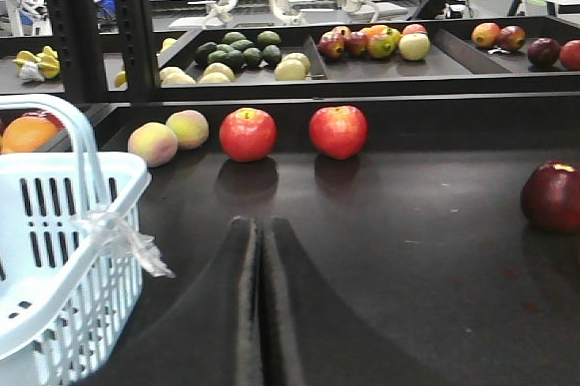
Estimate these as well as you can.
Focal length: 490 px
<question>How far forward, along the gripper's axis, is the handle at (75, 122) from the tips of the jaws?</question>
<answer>25.7 cm</answer>
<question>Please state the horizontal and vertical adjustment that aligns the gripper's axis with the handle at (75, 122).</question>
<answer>13.7 cm to the left, 6.0 cm down</answer>
